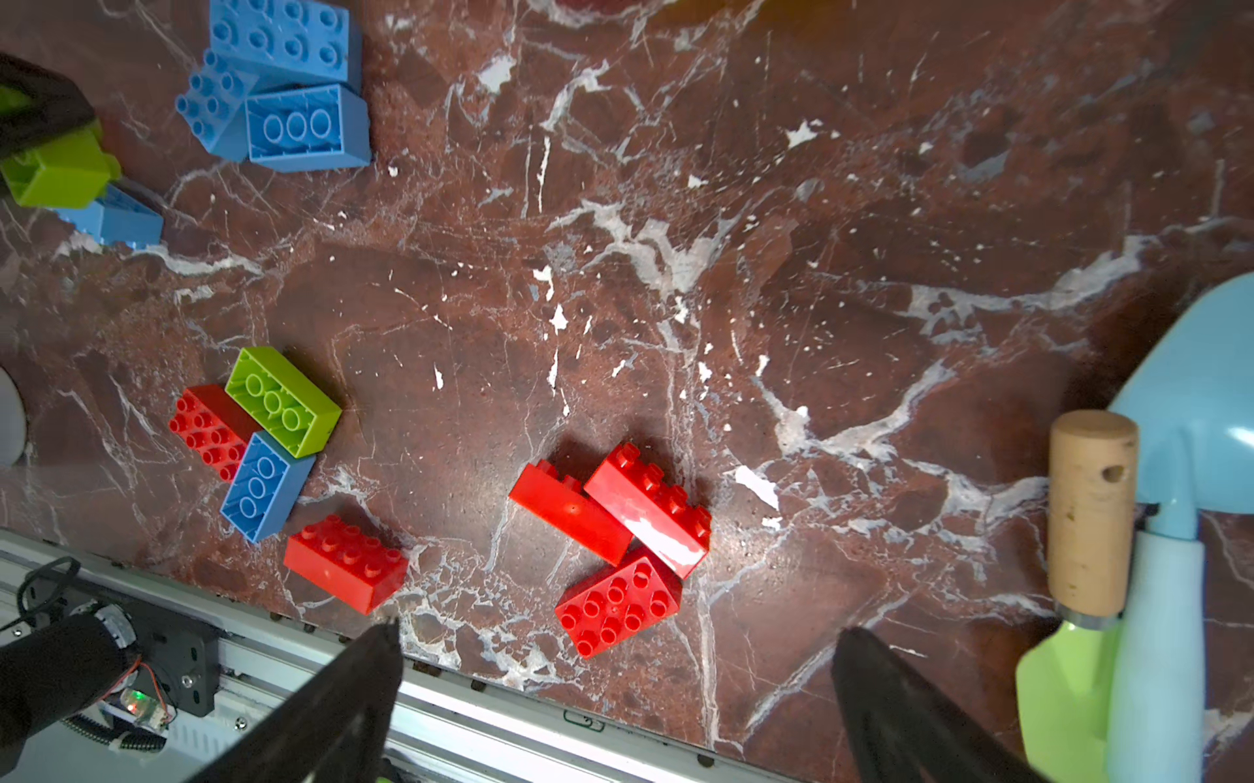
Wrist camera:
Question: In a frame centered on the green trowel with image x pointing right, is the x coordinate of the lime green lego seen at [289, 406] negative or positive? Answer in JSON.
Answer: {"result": "negative"}

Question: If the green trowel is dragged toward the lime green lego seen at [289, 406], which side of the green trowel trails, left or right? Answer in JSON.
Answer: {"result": "right"}

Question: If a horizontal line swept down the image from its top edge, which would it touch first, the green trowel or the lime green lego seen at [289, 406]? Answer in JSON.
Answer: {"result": "the lime green lego"}

